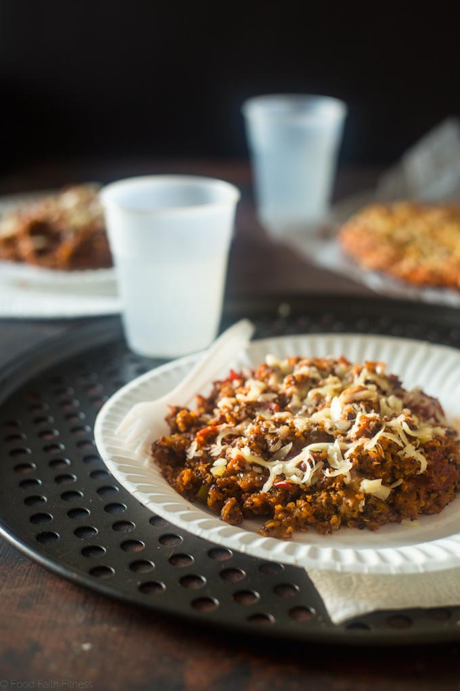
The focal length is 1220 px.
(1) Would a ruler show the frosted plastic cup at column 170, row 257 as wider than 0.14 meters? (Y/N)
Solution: N
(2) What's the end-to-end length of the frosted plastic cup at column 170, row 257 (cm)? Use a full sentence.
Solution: The estimated length of the frosted plastic cup at column 170, row 257 is 11.0 centimeters.
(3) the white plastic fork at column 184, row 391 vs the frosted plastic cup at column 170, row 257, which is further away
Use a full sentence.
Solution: Of the two, the white plastic fork at column 184, row 391 and the frosted plastic cup at column 170, row 257, the farther is the frosted plastic cup.
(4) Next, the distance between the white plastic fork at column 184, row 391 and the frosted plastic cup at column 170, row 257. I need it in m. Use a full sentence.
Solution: The white plastic fork at column 184, row 391 and the frosted plastic cup at column 170, row 257 are 0.135 meters apart.
